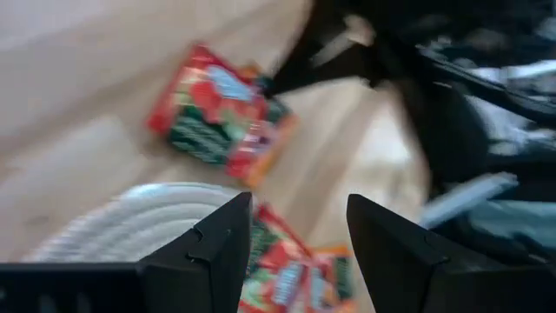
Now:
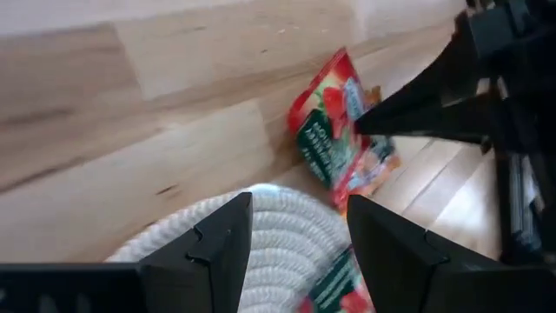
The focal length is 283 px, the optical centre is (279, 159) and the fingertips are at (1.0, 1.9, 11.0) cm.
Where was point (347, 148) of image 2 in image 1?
[234, 127]
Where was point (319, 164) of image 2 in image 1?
[203, 151]
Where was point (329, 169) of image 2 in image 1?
[218, 152]
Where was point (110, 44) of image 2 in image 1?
out of view
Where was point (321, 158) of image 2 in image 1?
[204, 145]
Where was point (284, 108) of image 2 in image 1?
[145, 113]
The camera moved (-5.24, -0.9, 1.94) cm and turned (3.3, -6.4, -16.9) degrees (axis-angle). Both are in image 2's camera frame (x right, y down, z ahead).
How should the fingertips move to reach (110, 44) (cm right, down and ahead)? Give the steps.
In image 1: out of view, so can't triangulate
Depth by eye ≈ 10.2 cm
Right of the camera = (x − centre x) × depth / focal length = (110 − 279) × 10.2 / 283 = -6.1 cm
Down from the camera = (y − centre y) × depth / focal length = (44 − 159) × 10.2 / 283 = -4.1 cm
Offset = (right, down, depth) − fingertips = (-6.1, -4.1, 10.2) − (1.0, 1.9, 11.0) = (-7.1, -6.0, -0.8) cm
Between the fingers? no
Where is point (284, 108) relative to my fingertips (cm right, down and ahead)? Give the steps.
In image 1: (145, 113)
Lens distortion: small
Without the rotation = (145, 113) rotated by (-3.3, 6.4, 16.9) degrees = (198, 100)
Parallax in x = 198 − 284 = -86 px
Pixels from centre = 198 − 279 = -81 px
Depth = (focal length × move right − pixels from centre × move ahead) / parallax = (283 × (-5.24) − (-81) × 1.94) / (-86) = (-1482.92 − (-157.14)) / (-86) = -1325.78 / (-86) = 15.4 cm
Right of the camera = (x − centre x) × depth / focal length = (284 − 279) × 15.4 / 283 = 0.3 cm
Down from the camera = (y − centre y) × depth / focal length = (108 − 159) × 15.4 / 283 = -2.8 cm
Offset = (right, down, depth) − fingertips = (0.3, -2.8, 15.4) − (1.0, 1.9, 11.0) = (-0.7, -4.7, 4.4) cm
Between the fingers? no
